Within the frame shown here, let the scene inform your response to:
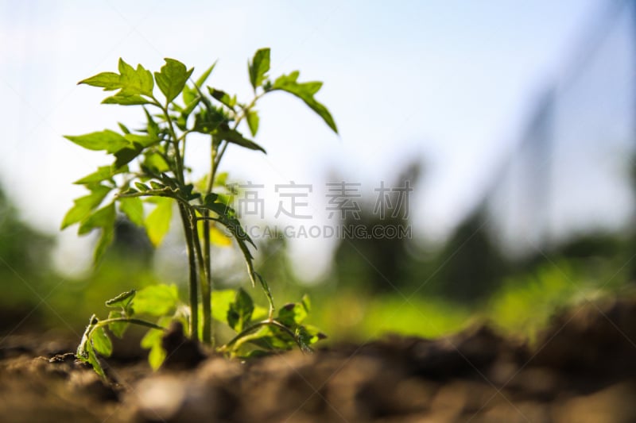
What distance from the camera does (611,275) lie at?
3.93 meters

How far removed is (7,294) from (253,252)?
2.51 m

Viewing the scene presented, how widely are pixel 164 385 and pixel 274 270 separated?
2.82 metres

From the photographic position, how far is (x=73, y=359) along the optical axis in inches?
45.4

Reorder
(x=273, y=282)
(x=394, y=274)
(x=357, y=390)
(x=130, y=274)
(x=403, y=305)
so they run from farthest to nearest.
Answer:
(x=394, y=274) → (x=403, y=305) → (x=130, y=274) → (x=273, y=282) → (x=357, y=390)

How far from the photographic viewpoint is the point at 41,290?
4.16 m

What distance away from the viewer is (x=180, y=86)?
1042 millimetres

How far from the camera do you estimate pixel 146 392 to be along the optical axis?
627 millimetres

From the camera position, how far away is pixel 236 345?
3.82 ft

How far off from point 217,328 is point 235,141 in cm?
242

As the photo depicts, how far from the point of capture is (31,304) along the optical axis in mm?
3957

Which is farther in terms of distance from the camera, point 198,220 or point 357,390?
point 198,220

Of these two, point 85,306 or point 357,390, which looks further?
point 85,306

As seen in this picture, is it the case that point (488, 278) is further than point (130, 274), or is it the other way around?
point (488, 278)

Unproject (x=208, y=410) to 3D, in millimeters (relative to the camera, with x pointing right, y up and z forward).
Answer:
(-123, -225, 580)

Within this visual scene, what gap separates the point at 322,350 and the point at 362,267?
23.4 feet

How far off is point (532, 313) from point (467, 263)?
5.49 m

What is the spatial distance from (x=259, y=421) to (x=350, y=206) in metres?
1.81

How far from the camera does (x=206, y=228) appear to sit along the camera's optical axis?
1.17 m

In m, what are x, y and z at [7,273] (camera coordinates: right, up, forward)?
(-2.62, -0.52, 4.34)

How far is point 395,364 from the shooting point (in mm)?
784

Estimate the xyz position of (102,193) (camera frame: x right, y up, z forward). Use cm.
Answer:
(-52, 4, 125)

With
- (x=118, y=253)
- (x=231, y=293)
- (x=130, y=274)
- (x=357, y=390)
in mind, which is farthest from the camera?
(x=118, y=253)
